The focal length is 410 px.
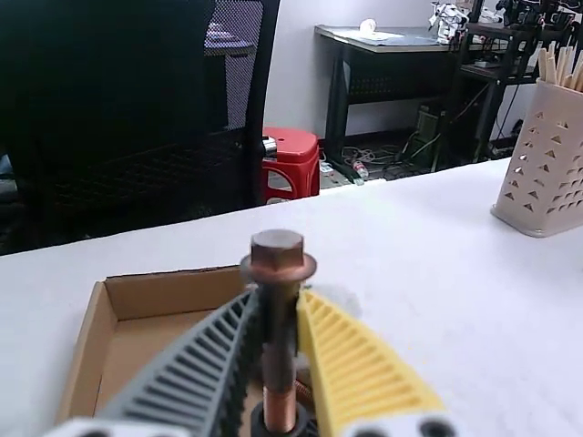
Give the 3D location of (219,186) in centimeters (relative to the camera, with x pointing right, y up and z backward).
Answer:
(-15.2, 7.0, -86.1)

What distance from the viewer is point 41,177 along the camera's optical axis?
0.679m

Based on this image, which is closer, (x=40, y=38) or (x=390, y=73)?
(x=40, y=38)

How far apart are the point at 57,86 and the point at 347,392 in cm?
69.9

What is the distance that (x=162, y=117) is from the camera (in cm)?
73.2

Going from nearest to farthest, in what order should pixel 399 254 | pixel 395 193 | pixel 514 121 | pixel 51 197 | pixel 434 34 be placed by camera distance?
pixel 399 254
pixel 395 193
pixel 51 197
pixel 434 34
pixel 514 121

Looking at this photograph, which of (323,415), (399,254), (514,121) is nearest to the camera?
(323,415)

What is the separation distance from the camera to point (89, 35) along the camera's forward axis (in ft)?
2.008

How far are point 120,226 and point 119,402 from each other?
76.4 centimetres

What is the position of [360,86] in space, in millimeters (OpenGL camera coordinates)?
(371, 719, -2233)

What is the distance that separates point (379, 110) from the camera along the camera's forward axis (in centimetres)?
253.3

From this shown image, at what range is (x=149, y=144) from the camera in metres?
0.744

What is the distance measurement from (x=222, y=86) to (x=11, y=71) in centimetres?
32.6

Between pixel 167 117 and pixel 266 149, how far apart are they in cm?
24.5

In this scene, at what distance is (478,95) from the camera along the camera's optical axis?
2.091 m

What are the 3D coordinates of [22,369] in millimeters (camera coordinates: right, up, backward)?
(-191, -106, -291)

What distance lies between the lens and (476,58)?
186.6 cm

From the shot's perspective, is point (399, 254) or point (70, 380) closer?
point (70, 380)

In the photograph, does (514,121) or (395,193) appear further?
(514,121)

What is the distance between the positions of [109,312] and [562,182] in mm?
439

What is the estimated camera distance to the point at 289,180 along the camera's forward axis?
1.486 m

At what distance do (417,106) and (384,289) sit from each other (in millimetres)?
2464

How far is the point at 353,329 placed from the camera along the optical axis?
10.6 centimetres
